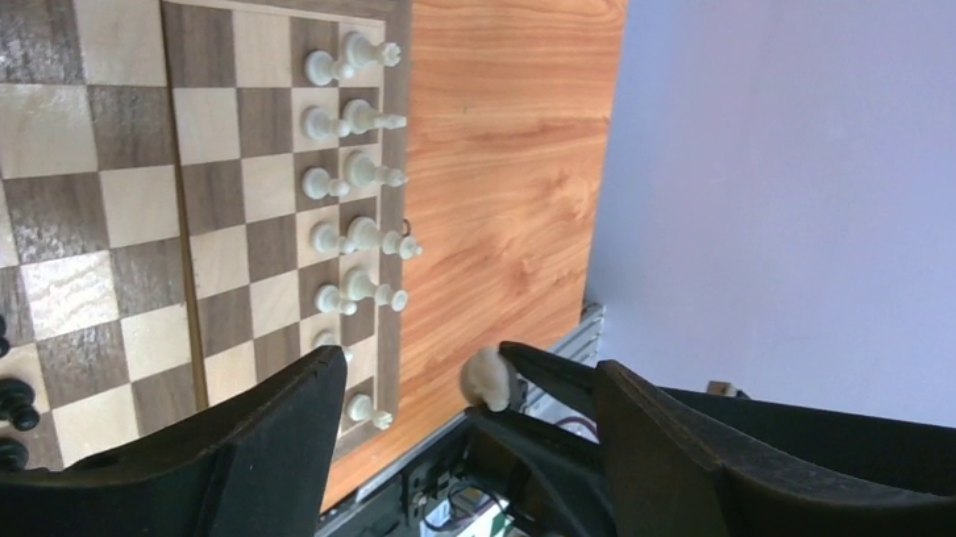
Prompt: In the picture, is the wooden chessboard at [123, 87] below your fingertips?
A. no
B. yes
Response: A

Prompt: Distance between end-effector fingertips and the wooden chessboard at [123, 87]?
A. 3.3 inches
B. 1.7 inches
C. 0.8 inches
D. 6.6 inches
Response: D

